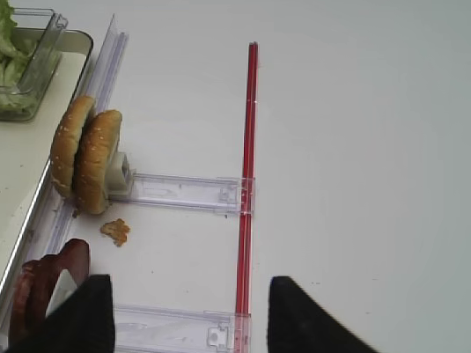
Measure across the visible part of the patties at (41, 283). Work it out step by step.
Actual size: about 7.1 cm
Edge pixels: (11, 314), (85, 241)
Size in pixels = sqrt((85 - 11)^2 + (314 - 241)^2) = 104 px
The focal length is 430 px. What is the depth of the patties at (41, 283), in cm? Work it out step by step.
Depth = focal length * actual size / size in pixels = 430 * 7.1 / 104 = 29.4 cm
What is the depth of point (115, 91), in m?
0.483
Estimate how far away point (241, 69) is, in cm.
50.2
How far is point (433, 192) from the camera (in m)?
0.398
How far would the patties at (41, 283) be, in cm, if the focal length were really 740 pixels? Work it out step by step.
Depth = focal length * actual size / size in pixels = 740 * 7.1 / 104 = 50.5 cm
